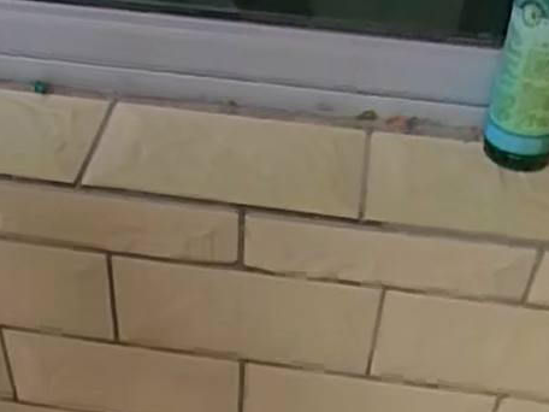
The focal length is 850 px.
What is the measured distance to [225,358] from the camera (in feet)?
2.246

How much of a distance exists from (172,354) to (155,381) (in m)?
0.042

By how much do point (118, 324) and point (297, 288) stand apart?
154 millimetres

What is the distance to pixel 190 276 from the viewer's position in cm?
62.5

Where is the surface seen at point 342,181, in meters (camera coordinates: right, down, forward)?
(0.049, -0.018, 0.612)

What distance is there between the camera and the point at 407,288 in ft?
2.001

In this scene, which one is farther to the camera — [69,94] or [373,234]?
[69,94]

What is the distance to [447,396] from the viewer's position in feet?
2.236

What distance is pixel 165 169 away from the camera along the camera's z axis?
0.603m

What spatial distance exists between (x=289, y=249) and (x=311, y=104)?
133 mm

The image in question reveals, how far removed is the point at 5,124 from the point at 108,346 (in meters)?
0.197

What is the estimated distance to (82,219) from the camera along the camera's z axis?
1.972 ft

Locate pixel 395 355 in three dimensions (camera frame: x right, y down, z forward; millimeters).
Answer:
(92, 115, 658)

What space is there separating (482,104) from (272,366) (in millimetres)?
263

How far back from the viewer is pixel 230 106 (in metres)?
0.667

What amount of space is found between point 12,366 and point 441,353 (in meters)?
0.361

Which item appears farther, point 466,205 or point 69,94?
point 69,94

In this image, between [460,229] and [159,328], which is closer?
[460,229]

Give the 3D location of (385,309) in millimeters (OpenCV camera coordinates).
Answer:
(81, 75, 627)

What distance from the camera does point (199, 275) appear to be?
624mm

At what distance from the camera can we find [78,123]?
644 millimetres
